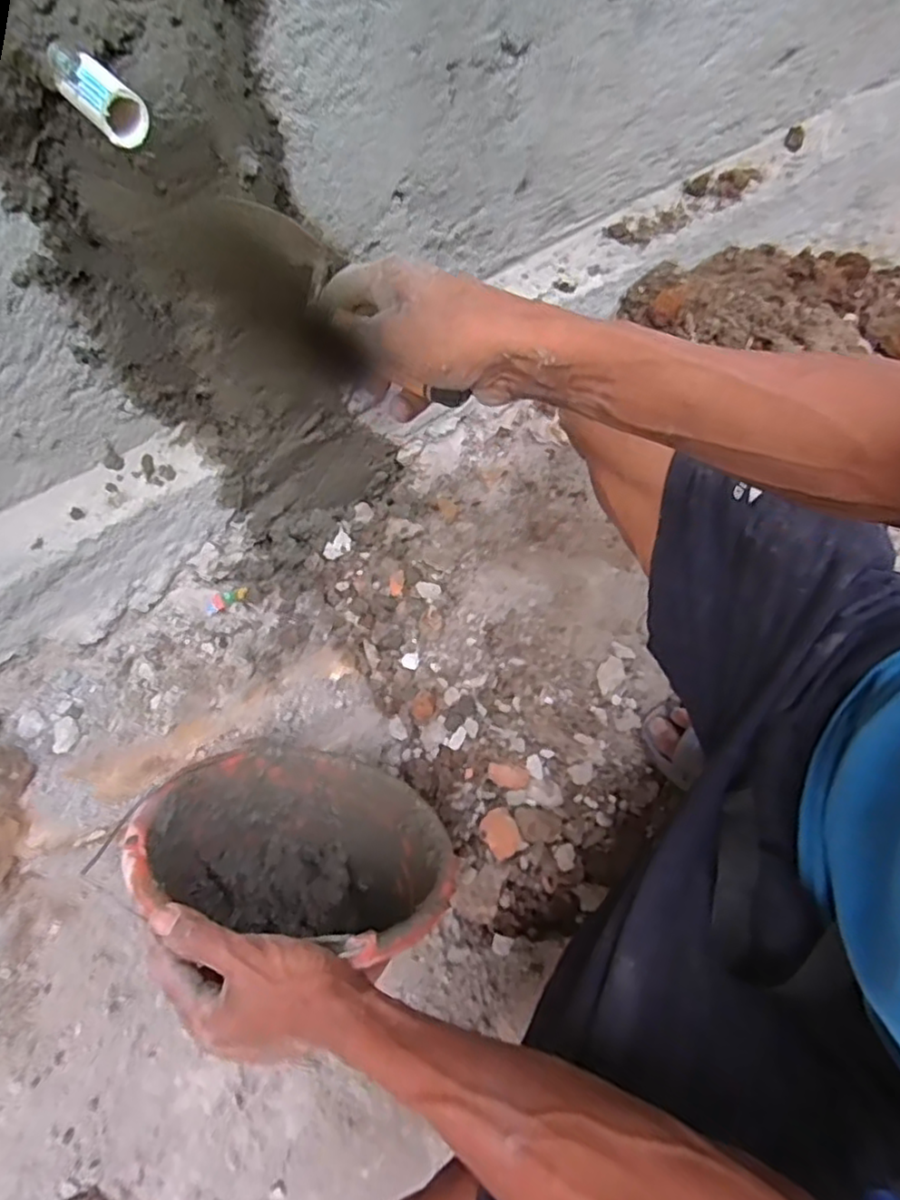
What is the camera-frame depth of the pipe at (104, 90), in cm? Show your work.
Edge pixels: (48, 46), (145, 140)
Actual span parallel to the image plane ≈ 7.4 cm
Span in the image = √((145 − 48)² + (140 − 46)²) = 135 px
Focal length ≈ 640 px
Depth = focal length × actual span / span in the image = 640 × 7.4 / 135 = 35.1 cm
